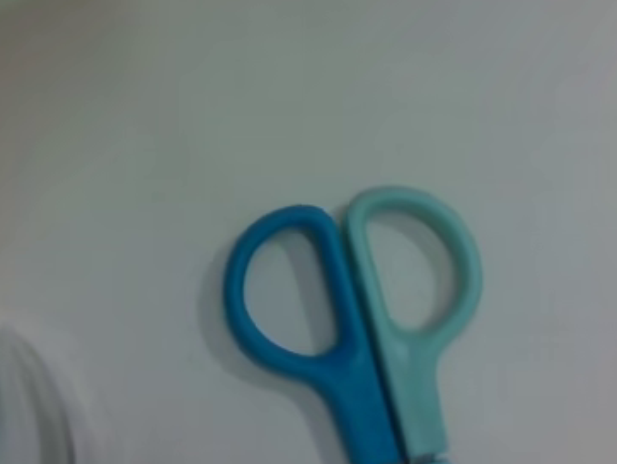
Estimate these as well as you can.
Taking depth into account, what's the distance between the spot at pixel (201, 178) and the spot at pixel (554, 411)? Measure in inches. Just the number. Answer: 3.4
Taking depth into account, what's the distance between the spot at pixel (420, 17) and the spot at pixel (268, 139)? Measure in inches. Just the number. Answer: 1.8
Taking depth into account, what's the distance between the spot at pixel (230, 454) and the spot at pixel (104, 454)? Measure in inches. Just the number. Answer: 1.0
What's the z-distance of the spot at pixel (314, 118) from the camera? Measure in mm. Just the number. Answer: 225
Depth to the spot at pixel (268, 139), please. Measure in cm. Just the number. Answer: 22.3
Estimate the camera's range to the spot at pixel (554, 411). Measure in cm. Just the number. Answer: 21.8
